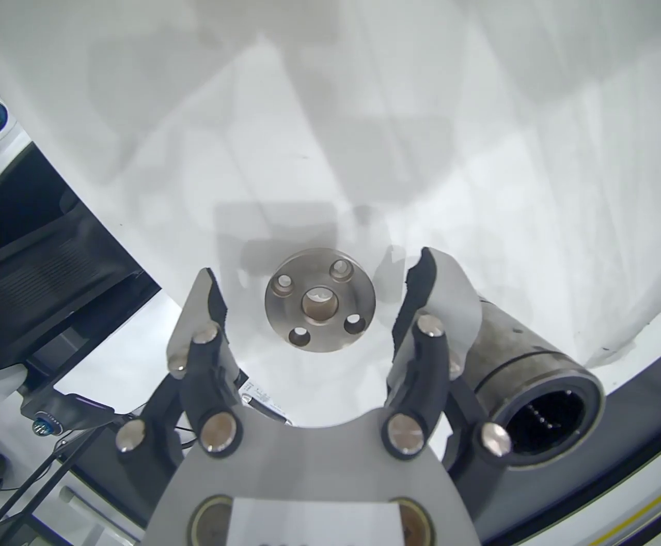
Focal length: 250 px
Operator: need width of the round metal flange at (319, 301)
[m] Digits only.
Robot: 0.051
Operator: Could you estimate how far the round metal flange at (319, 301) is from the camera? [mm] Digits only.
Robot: 121
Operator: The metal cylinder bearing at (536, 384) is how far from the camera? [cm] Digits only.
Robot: 8.0
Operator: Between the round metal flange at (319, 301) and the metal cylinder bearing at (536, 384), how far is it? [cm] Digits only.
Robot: 9.1
